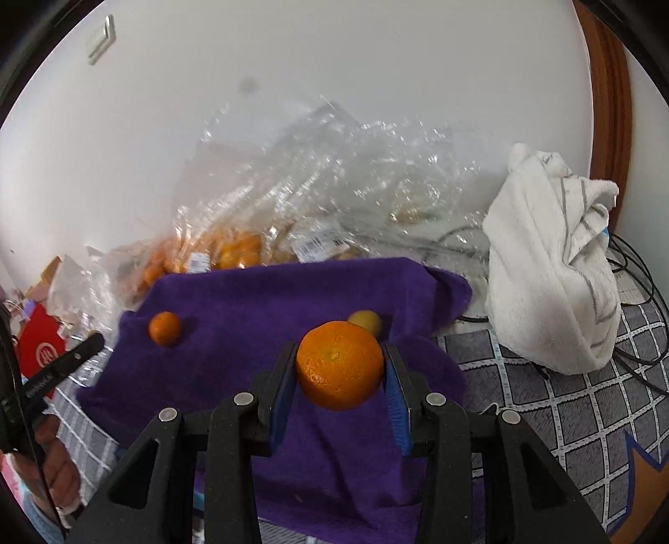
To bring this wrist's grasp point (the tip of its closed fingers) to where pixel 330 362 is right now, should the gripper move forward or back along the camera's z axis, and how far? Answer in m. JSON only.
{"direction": "back", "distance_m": 0.029}

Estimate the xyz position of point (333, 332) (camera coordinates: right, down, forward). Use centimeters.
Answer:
(-0.3, 2.1, 11.0)

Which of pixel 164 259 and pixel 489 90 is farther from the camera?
pixel 164 259

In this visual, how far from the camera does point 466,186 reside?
247mm

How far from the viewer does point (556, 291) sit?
0.392ft

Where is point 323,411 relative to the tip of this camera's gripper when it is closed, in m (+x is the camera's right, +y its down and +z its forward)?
(-0.012, 0.052, 0.036)

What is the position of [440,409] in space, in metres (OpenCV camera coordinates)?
(0.032, 0.040, 0.071)

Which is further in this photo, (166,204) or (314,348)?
(166,204)

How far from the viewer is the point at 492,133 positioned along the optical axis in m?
0.258

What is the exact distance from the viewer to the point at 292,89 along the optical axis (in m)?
0.256

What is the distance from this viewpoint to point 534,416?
120 mm

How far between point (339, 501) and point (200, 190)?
38.4cm

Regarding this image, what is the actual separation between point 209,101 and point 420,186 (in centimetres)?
31.3

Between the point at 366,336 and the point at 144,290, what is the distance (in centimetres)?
39.2

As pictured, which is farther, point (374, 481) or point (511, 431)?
point (374, 481)

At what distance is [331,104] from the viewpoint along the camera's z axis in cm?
26.7

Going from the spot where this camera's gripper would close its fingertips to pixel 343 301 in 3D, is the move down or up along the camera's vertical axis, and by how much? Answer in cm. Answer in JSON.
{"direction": "up", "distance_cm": 2.2}

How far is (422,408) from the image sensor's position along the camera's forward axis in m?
0.075

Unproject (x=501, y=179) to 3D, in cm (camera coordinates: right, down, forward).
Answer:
(21.2, -13.8, 26.9)

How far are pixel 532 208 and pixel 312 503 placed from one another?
0.832ft

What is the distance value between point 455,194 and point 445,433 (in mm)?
261

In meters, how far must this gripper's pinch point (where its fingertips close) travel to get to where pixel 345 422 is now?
0.063

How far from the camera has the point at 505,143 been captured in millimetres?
262

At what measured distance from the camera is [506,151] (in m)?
0.268

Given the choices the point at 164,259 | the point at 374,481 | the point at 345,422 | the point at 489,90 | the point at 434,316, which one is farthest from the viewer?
the point at 164,259

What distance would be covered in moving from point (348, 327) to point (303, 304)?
13.5 cm

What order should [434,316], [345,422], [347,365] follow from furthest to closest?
[434,316]
[345,422]
[347,365]
